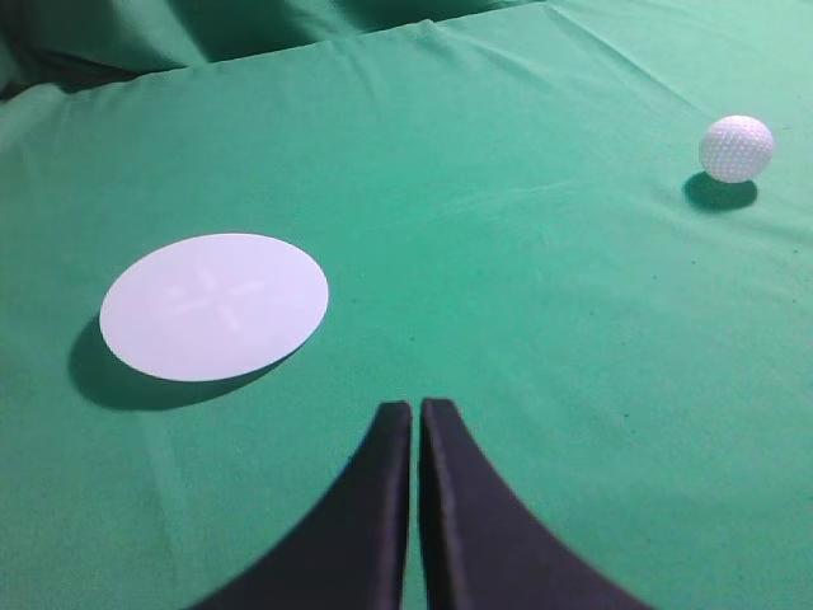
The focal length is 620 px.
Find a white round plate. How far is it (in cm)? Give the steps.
Pixel: (212, 308)
Endpoints: (102, 307), (325, 307)
Size in pixels = 325 - 102 = 223 px
True size ~ 11.7 cm
Depth = focal length * true size / size in pixels = 620 * 11.7 / 223 = 32.5 cm
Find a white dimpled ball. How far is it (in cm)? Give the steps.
Pixel: (738, 145)
Endpoints: (737, 116), (737, 182)
Size in pixels = 182 - 116 = 66 px
True size ~ 3.8 cm
Depth = focal length * true size / size in pixels = 620 * 3.8 / 66 = 35.7 cm
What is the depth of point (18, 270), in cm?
39.1
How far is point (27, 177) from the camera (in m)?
0.487
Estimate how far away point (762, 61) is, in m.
0.518
